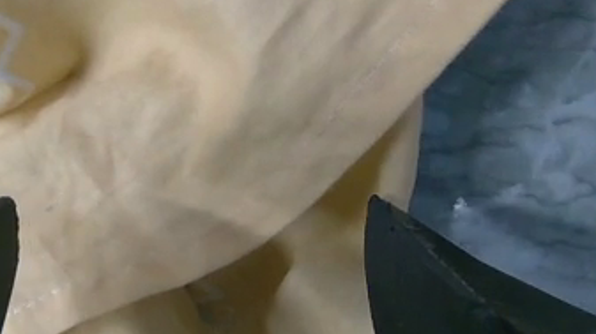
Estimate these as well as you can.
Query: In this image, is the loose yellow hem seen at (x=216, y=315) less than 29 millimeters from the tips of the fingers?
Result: No.
